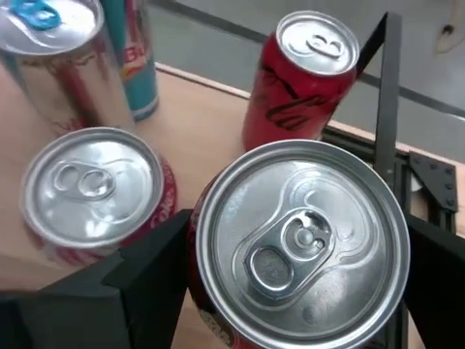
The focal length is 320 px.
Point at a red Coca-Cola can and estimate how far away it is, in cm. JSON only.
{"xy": [304, 79], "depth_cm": 18.8}
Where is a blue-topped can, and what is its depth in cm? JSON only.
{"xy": [140, 85], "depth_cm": 24.7}
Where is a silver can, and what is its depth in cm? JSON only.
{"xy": [44, 34], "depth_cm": 14.4}
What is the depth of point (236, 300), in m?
0.071
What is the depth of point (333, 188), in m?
0.086
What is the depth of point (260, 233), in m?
0.077
